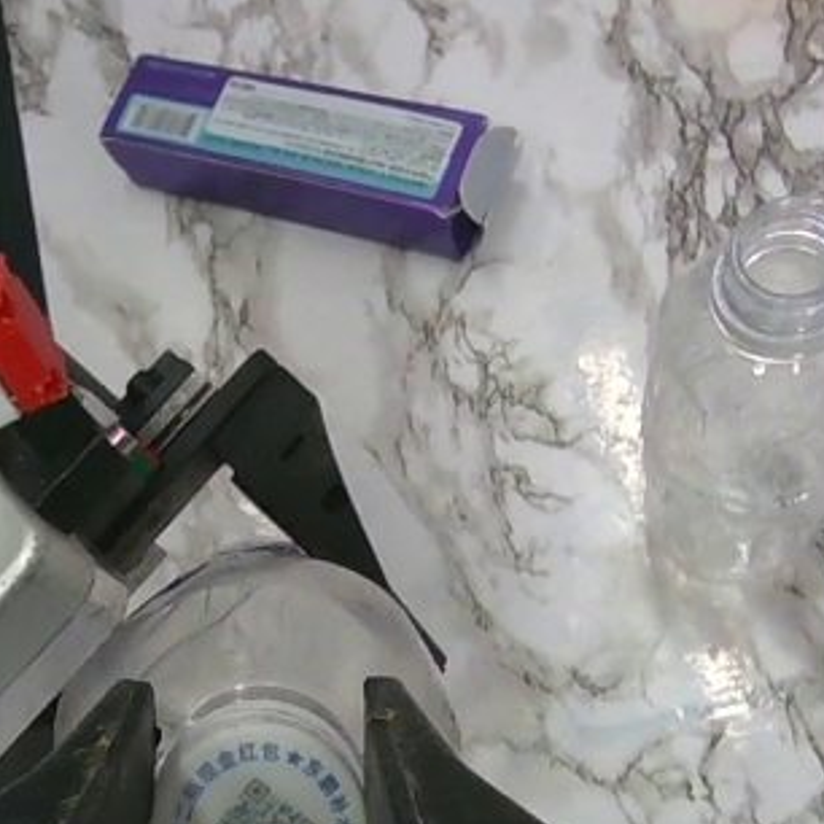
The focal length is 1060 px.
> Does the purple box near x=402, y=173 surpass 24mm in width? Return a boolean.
True
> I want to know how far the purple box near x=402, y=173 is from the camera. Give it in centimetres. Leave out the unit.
44.8
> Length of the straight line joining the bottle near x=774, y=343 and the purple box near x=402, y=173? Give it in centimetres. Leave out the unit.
25.5
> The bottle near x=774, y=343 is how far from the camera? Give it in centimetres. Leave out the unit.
23.0
